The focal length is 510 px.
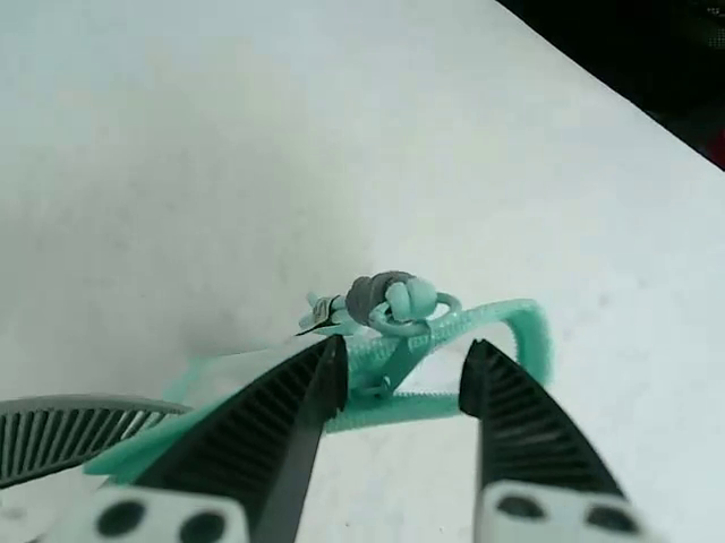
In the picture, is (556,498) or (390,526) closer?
(556,498)

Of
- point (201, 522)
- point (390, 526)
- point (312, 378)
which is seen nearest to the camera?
point (201, 522)

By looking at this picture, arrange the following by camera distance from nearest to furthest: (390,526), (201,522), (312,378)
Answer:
(201,522) < (312,378) < (390,526)

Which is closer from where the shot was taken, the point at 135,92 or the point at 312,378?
the point at 312,378

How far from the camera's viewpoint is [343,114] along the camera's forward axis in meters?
0.351

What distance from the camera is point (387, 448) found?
31.1cm

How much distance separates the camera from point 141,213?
0.320 meters

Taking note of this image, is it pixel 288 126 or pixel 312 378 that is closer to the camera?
pixel 312 378

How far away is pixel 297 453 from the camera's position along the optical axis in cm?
9.8

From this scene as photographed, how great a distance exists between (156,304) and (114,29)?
19.0 cm

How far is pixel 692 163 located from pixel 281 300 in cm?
31.7

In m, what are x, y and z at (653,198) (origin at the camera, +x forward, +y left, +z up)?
(0.370, -0.202, 0.053)

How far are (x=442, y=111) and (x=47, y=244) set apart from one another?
0.881 ft

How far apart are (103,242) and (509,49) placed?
0.308 meters

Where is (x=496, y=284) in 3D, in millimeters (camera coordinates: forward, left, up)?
(341, -83, -8)

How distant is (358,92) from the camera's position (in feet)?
1.165

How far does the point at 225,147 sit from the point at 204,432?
276mm

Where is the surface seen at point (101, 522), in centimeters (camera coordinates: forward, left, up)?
(6.9, 3.7, -3.4)

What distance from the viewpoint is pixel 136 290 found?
0.311m

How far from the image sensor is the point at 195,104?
339 mm

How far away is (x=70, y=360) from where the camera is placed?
0.976 ft

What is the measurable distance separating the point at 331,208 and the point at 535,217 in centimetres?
14.1

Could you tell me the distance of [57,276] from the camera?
0.306 meters
